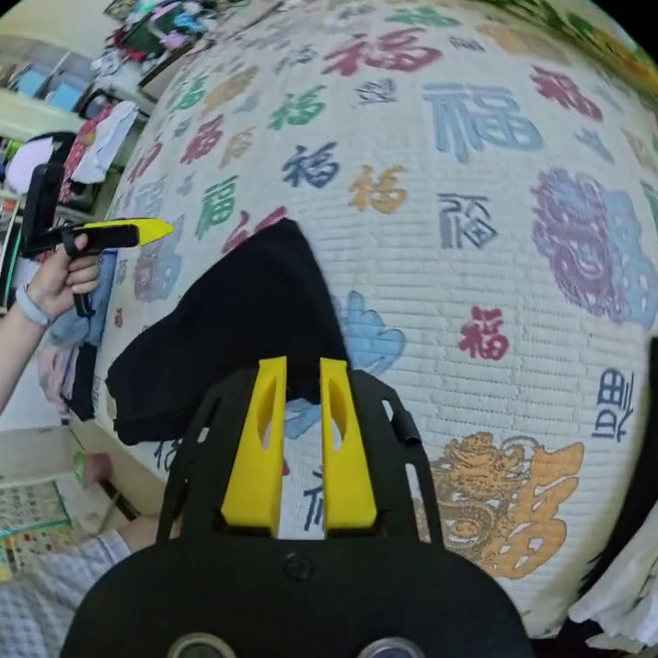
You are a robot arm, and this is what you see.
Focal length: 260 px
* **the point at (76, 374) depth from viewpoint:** 453 mm.
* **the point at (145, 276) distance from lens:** 415 mm.
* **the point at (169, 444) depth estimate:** 326 mm.
